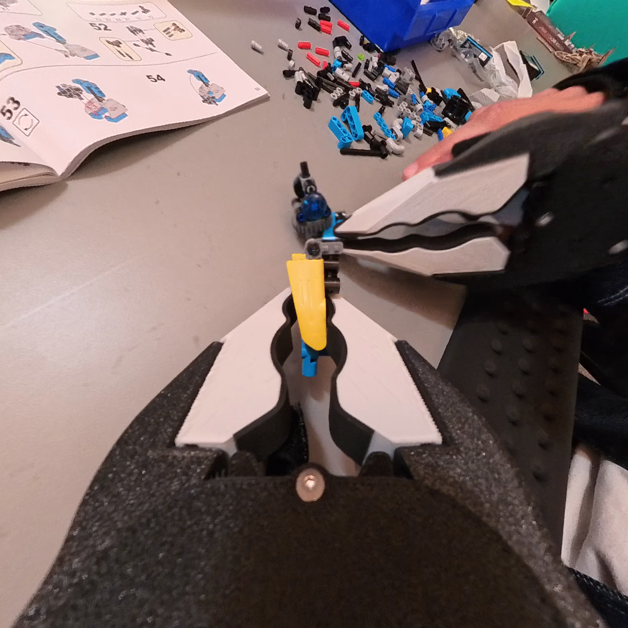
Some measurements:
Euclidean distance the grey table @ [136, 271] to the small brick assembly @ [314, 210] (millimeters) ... 109
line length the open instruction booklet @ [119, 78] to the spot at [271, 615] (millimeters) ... 278
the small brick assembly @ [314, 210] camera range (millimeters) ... 163
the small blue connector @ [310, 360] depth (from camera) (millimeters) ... 126
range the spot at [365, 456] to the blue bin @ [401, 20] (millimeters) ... 467
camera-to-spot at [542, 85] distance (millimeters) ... 574
